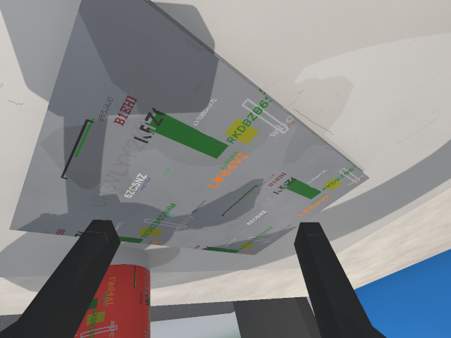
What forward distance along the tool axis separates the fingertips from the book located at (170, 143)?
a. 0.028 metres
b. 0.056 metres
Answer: a.
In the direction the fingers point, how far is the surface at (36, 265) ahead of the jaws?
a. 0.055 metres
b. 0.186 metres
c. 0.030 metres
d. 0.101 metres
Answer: c.
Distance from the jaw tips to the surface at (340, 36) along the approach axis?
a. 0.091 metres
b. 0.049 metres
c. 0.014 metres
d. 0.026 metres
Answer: b.
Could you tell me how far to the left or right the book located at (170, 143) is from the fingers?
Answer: Left by 0.019 metres.
